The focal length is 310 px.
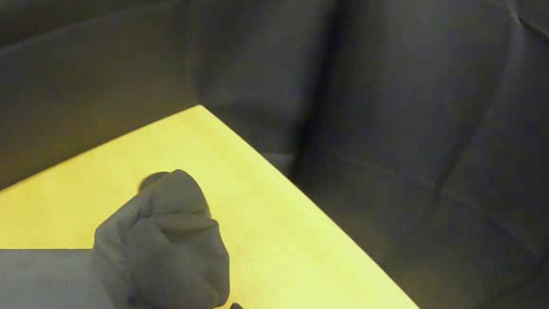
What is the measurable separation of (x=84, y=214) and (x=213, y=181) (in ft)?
0.55

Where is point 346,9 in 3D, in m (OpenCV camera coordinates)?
(0.120, -0.231, 0.388)

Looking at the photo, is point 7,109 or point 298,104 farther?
point 298,104

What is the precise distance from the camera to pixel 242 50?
393 millimetres

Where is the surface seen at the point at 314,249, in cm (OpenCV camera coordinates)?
(4.6, 10.8, 30.1)

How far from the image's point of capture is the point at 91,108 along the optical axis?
0.29 m

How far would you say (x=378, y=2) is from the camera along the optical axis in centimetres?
35.6

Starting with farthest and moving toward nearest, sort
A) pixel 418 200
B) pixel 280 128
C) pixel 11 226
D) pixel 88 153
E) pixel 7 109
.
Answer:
pixel 280 128
pixel 418 200
pixel 88 153
pixel 11 226
pixel 7 109

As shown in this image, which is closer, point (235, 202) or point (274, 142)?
point (235, 202)

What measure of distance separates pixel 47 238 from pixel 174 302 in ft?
0.84

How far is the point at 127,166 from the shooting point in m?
0.37

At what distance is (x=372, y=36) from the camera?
389mm

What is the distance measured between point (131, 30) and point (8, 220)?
0.32m

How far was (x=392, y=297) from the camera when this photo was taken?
0.855 ft

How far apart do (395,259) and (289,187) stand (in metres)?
0.35

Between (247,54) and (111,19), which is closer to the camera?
(111,19)

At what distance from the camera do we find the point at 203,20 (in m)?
0.31

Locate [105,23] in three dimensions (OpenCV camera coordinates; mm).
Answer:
(-142, -143, 225)

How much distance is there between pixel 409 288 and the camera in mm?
559

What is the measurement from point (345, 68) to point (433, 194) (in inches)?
10.26

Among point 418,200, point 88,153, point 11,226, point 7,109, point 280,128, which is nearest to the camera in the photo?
point 7,109

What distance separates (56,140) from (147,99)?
127 mm

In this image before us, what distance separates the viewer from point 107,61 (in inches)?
10.23
